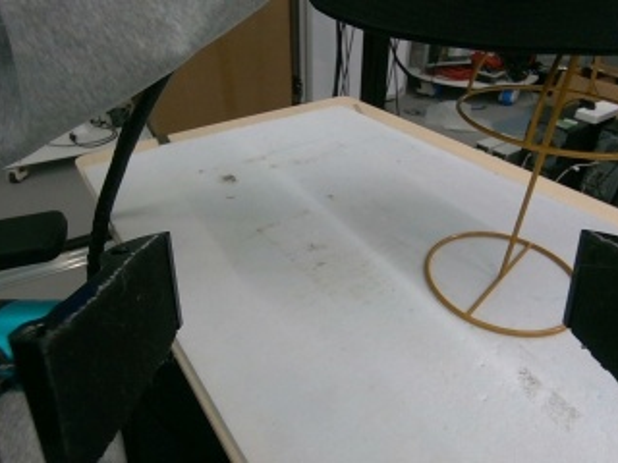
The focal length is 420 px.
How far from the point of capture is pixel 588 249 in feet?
0.26

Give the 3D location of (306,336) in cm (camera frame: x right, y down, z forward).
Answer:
(-0.2, 9.3, 37.3)

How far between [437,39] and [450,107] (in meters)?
2.94

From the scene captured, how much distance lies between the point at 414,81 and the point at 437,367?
3183 mm

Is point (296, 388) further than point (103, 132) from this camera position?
No

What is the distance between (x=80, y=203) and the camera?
6.067ft

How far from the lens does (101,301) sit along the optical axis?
0.06 m

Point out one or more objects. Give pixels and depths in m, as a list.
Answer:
- brim [518,26]: 0.215 m

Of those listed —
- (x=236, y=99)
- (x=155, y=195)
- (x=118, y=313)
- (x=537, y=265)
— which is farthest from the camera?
(x=236, y=99)

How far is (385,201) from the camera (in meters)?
0.56

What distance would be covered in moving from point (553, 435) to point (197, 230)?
409 millimetres

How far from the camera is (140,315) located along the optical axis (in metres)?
0.07

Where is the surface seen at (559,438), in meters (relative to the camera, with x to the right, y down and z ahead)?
(0.178, 0.148, 0.290)

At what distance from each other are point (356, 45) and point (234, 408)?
1.74 m

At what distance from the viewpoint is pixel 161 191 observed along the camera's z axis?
0.59 metres

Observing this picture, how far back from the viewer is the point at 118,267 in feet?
0.22

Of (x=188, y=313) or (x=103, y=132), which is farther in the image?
(x=103, y=132)

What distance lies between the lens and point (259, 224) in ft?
1.72
